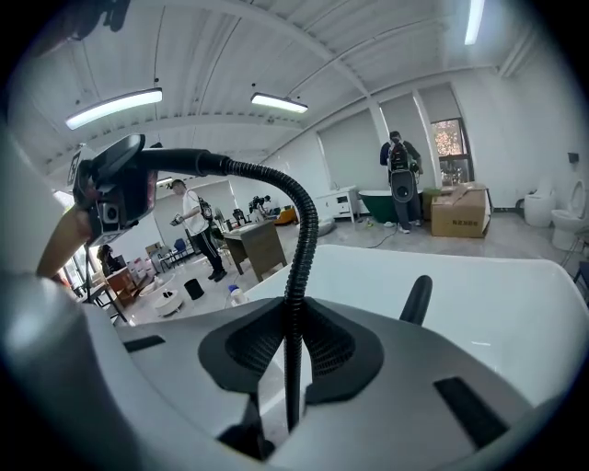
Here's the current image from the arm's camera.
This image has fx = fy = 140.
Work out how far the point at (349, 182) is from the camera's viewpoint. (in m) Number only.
3.4
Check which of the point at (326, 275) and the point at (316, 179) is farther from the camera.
point at (316, 179)
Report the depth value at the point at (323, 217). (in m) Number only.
3.3
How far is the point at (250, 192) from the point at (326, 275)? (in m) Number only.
5.4
